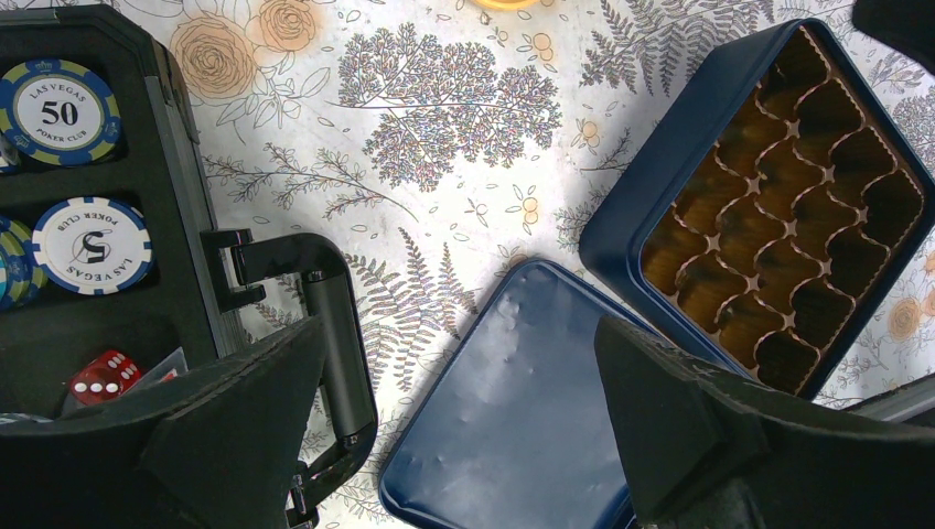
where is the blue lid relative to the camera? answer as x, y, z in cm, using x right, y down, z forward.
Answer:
(2.3, 12.8, 31.9)
